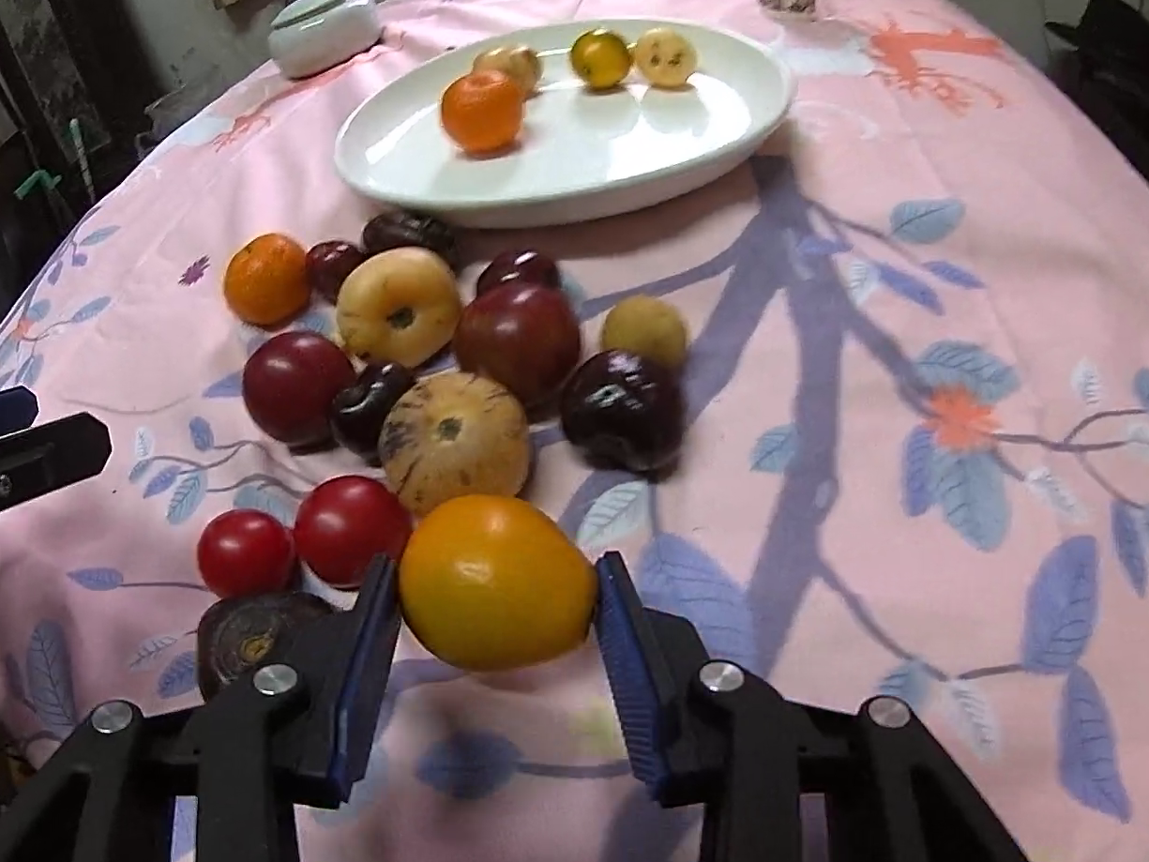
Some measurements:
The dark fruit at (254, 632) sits 14 cm from the camera.
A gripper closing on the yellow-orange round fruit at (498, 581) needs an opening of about 4 cm.
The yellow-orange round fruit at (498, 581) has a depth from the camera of 10 cm.
